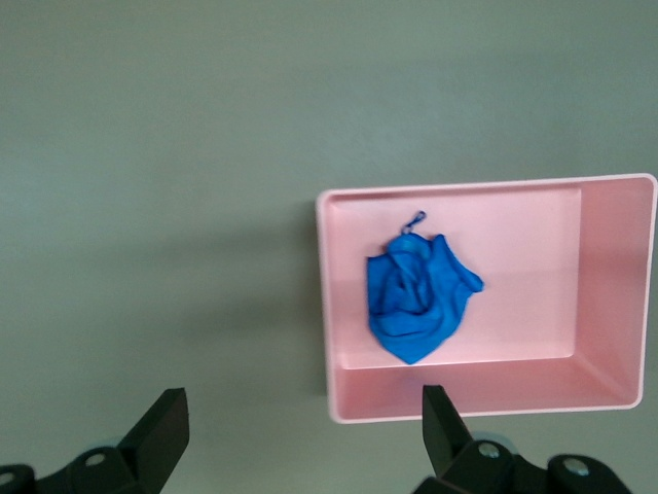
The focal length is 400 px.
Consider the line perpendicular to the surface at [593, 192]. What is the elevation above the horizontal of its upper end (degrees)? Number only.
4
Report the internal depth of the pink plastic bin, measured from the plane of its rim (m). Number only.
0.092
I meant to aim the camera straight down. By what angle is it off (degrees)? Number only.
10
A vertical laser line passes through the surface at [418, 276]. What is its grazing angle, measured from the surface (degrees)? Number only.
81
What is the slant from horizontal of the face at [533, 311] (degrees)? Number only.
1
